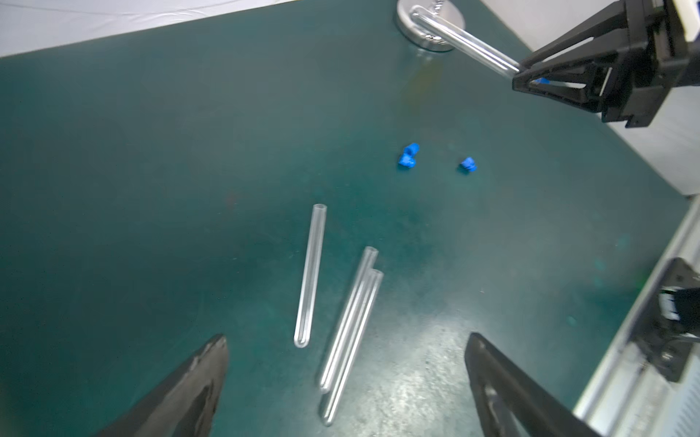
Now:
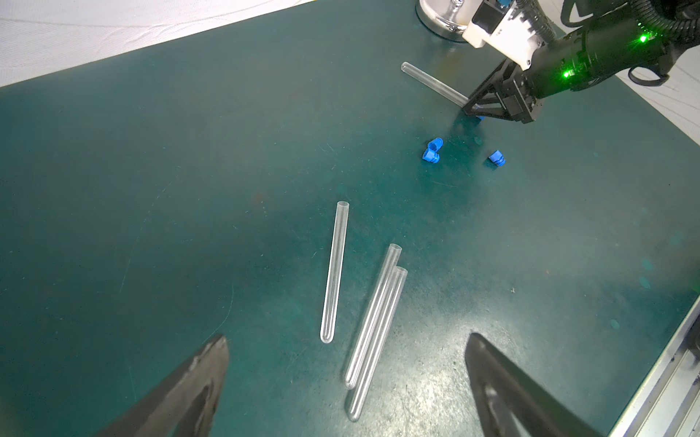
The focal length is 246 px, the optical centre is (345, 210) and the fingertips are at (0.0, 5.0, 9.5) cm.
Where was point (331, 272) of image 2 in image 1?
[307, 276]
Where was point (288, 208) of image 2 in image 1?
[263, 210]
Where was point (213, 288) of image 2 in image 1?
[181, 294]
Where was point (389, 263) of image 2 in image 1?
[365, 266]
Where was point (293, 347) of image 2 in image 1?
[266, 353]
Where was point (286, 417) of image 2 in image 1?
[258, 426]
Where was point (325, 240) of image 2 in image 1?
[301, 242]
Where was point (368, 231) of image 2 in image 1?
[344, 234]
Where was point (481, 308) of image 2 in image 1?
[452, 309]
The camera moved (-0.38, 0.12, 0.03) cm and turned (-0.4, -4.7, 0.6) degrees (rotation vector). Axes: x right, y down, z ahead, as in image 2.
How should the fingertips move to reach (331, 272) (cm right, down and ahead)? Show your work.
Match in image 1: (307, 276)
Lens distortion: small
Without the rotation = (307, 276) rotated by (0.4, 4.7, -0.6) degrees = (328, 274)
Disparity in x = 328 - 331 = -3 px, too small to triangulate
Depth ≈ 29.1 cm
Right of the camera ≈ -1.7 cm
Down from the camera ≈ 6.9 cm
Offset = (right, down, depth) - fingertips = (-1.7, 6.9, 29.1) - (0.0, 5.0, 9.5) = (-1.7, 1.9, 19.6) cm
Between the fingers? no
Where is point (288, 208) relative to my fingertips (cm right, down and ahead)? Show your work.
Match in image 1: (263, 210)
Lens distortion: small
Without the rotation = (263, 210) rotated by (0.4, 4.7, -0.6) degrees = (285, 209)
Disparity in x = 285 - 288 = -3 px, too small to triangulate
Depth ≈ 31.3 cm
Right of the camera = (x - centre x) · depth / focal length = (288 - 345) · 31.3 / 246 = -7.3 cm
Down from the camera = (y - centre y) · depth / focal length = (208 - 210) · 31.3 / 246 = -0.3 cm
Offset = (right, down, depth) - fingertips = (-7.3, -0.3, 31.3) - (0.0, 5.0, 9.5) = (-7.3, -5.3, 21.8) cm
Between the fingers? no
